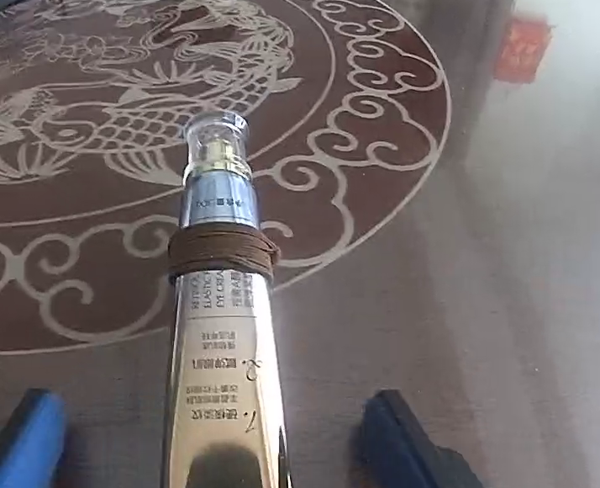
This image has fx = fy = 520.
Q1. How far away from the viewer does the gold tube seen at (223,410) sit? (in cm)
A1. 9.5 centimetres

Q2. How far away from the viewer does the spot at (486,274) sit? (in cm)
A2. 16.1 centimetres

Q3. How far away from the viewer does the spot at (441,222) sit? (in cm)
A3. 17.4 centimetres

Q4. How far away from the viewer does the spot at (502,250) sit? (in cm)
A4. 16.9 centimetres

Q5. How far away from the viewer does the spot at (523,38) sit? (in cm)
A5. 29.0 centimetres

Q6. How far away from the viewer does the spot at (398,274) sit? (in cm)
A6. 15.7 centimetres

